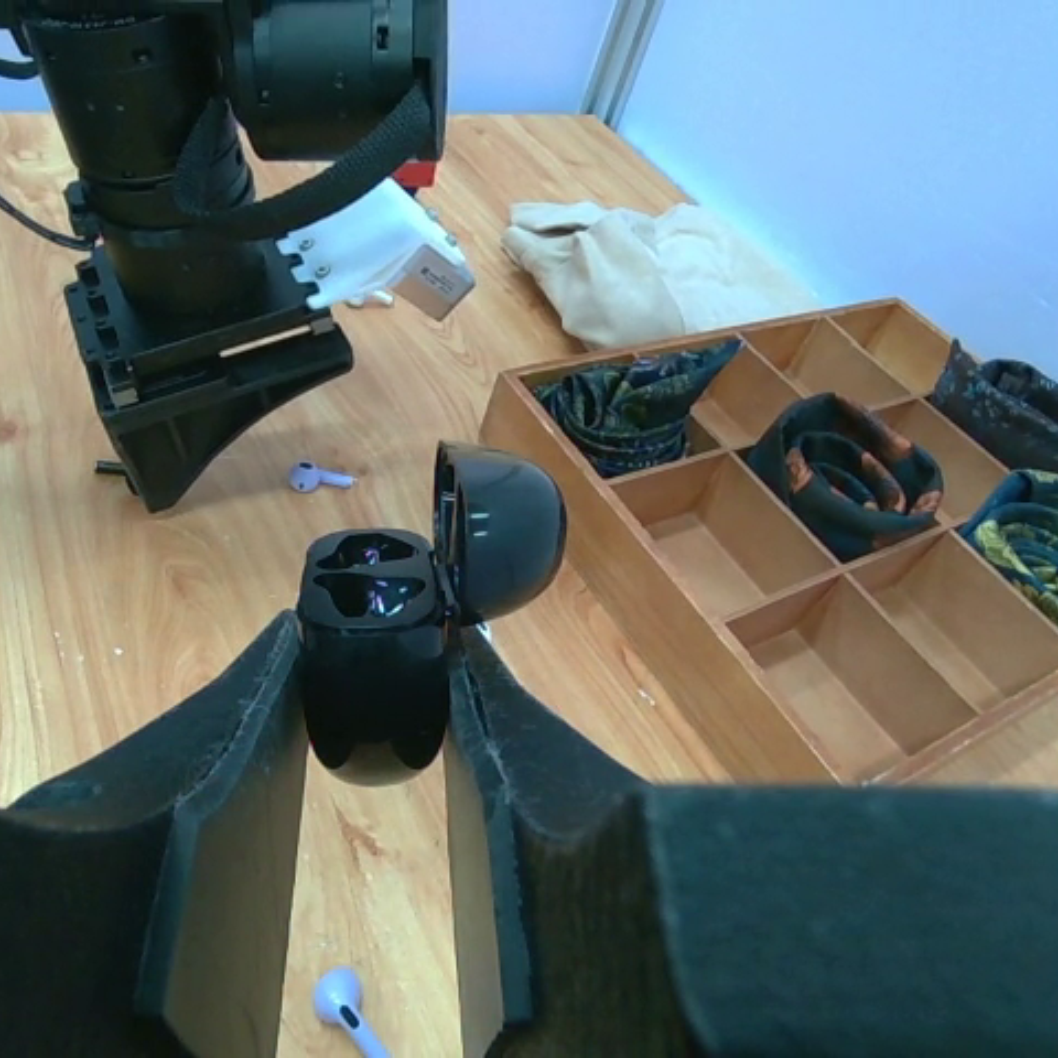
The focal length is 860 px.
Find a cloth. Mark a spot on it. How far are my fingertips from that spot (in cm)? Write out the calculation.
Where the fingertips would meet: at (377, 636), depth ≈ 14.9 cm
Cloth: at (840, 441), depth ≈ 44.4 cm
Ahead = object depth - fingertip depth = 44.4 - 14.9 = 29.5 cm
Right of the fingertips ≈ 22.8 cm
Down from the fingertips ≈ -6.2 cm
Distance = √(ahead² + right² + down²) = √(29.5² + 22.8² + (-6.2)²) = 37.8 cm
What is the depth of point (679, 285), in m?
0.59
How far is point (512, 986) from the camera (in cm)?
6.1
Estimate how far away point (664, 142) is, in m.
0.82
